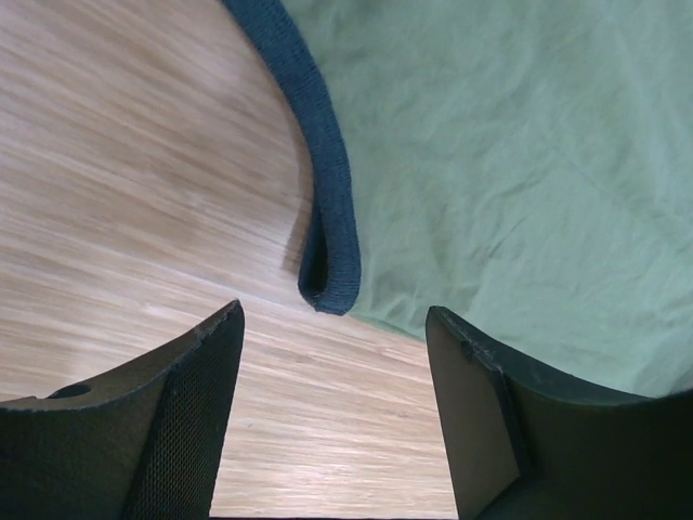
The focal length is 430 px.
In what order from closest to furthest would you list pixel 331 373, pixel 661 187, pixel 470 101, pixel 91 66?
pixel 91 66 < pixel 470 101 < pixel 331 373 < pixel 661 187

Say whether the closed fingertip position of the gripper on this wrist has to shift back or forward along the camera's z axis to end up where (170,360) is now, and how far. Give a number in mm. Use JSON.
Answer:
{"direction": "back", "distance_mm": 56}

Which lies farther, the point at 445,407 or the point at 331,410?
the point at 331,410

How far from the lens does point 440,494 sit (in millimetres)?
329

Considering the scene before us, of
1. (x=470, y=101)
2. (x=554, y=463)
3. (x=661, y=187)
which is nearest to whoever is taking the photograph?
(x=554, y=463)

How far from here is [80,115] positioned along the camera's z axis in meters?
0.14

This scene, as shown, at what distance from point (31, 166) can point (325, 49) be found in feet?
0.37

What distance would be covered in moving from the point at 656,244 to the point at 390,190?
0.23 meters

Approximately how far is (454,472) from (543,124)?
0.18 m

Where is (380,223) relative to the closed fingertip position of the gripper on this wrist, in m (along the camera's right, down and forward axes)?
(0.019, -0.037, 0.056)

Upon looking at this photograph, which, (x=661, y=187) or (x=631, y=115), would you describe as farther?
(x=661, y=187)

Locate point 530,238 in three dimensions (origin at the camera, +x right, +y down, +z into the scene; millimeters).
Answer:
(108, -14, 250)

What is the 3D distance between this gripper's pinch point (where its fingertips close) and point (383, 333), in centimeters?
9.1

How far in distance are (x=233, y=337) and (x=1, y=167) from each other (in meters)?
0.10

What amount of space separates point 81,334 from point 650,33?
1.016 feet

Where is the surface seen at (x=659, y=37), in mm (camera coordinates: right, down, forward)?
(167, -120, 225)

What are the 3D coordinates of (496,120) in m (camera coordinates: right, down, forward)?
(0.073, -0.069, 0.206)

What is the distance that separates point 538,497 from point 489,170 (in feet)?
0.57

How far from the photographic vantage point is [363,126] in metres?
0.18

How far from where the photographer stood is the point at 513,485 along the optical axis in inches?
3.03

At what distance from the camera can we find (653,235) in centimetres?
29.7

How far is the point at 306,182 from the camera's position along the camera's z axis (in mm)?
182

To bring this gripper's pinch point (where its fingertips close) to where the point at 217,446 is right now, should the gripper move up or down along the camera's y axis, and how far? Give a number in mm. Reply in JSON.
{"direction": "down", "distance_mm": 33}

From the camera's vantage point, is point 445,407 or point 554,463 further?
point 445,407

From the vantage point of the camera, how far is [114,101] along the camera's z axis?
0.469ft

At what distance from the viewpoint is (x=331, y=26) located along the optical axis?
160mm

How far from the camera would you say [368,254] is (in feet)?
0.69
